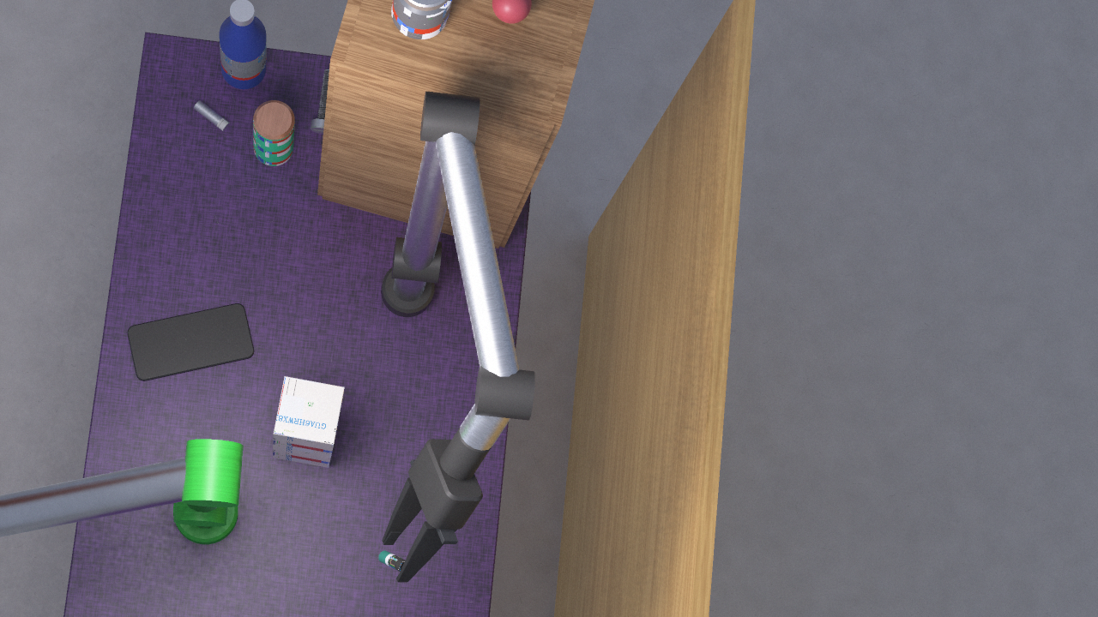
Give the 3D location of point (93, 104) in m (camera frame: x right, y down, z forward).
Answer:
(-0.783, -0.351, 3.756)

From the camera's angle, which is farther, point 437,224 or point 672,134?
point 672,134

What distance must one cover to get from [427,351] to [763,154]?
1186mm

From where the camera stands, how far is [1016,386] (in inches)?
152.14

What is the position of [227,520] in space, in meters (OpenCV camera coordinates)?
(-0.409, 0.270, 2.780)

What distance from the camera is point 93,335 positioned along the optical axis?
3675 mm

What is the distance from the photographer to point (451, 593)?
9.291 feet

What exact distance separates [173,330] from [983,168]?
1702 millimetres

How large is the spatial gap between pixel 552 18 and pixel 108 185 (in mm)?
1533

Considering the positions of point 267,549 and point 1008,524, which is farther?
point 1008,524

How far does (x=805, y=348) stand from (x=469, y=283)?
1635 millimetres

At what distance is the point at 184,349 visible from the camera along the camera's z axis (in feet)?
9.33

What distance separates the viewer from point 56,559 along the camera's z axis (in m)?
3.59

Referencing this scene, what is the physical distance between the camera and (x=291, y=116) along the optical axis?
279.7cm

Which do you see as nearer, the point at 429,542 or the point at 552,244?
the point at 429,542

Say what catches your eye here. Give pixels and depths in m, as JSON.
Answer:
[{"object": "battery", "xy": [211, 115], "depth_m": 2.907}, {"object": "bottle", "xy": [243, 46], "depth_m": 2.783}]

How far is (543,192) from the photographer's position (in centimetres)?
382.7

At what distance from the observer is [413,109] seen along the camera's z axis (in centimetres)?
244.3
